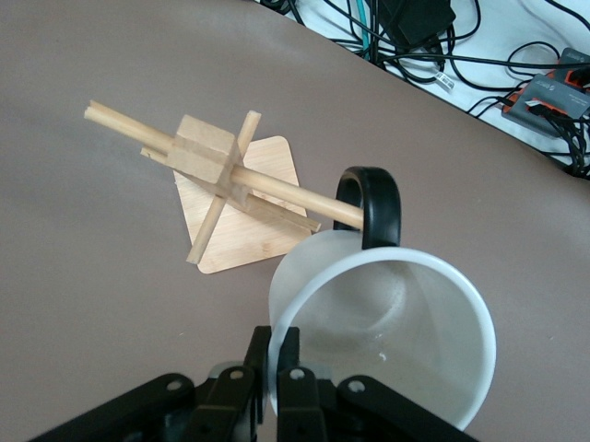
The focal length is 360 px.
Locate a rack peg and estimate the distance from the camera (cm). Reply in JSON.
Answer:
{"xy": [276, 185], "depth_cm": 18.6}

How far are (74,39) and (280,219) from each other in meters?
0.373

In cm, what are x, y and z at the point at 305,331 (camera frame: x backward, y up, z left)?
(-22.0, -6.6, -0.5)

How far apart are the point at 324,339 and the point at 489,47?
545 mm

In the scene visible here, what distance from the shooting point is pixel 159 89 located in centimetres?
49.1

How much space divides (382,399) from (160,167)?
0.460 m

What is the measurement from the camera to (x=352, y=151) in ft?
1.688

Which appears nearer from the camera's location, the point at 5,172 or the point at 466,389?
the point at 466,389

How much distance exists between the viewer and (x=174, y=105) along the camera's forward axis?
49.3 cm

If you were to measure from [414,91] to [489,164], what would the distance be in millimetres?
158

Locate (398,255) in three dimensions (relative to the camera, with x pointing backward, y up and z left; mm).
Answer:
(-140, -12, -39)

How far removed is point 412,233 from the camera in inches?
20.49

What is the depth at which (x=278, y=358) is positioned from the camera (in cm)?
13.3

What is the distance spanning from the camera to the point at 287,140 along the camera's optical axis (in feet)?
1.631

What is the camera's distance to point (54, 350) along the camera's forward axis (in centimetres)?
47.2

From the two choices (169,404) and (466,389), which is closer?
(169,404)

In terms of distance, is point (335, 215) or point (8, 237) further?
point (8, 237)

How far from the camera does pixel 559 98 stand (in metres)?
0.501

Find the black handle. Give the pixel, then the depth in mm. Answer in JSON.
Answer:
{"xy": [368, 203], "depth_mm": 147}
